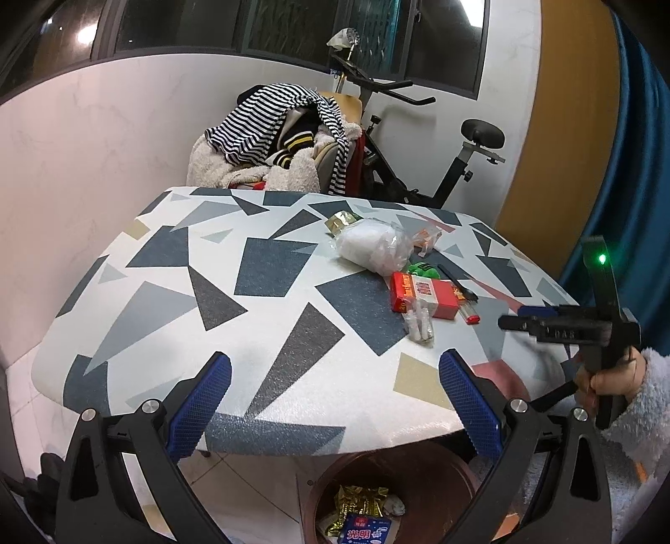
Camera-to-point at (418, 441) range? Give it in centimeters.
19.2 cm

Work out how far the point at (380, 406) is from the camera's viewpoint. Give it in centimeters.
20.8 cm

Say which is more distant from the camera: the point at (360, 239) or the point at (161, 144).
The point at (161, 144)

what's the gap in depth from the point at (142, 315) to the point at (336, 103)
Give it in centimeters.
60.0 cm

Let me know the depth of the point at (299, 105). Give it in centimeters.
74.9 cm

